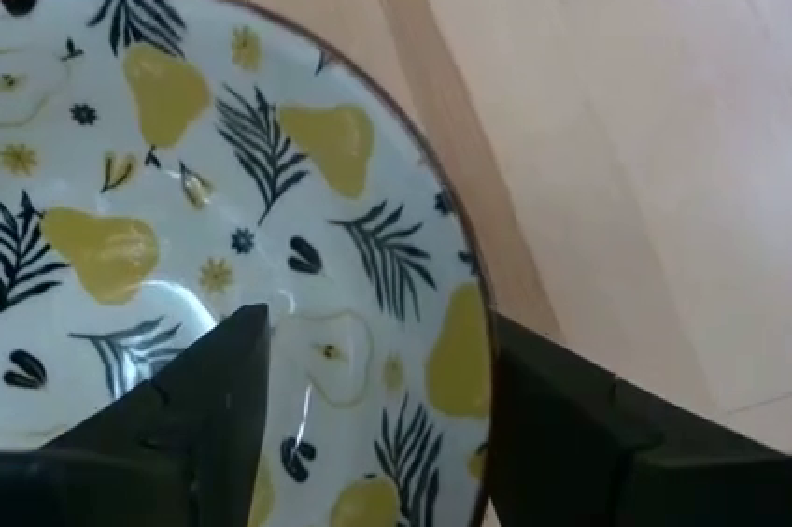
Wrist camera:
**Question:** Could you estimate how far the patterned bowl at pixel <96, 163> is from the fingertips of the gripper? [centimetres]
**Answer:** 6.3

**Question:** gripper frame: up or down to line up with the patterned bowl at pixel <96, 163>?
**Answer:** up

